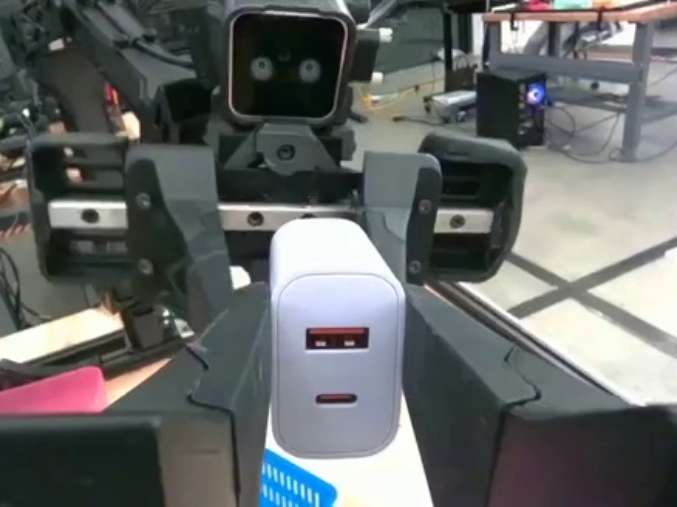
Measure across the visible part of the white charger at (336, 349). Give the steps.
Actual span: about 5.3 cm
Edges: (336, 220), (336, 456)
Span in pixels = 456 - 220 = 236 px
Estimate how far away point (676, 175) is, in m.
2.72
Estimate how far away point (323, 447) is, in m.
0.10
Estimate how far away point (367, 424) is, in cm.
10.0
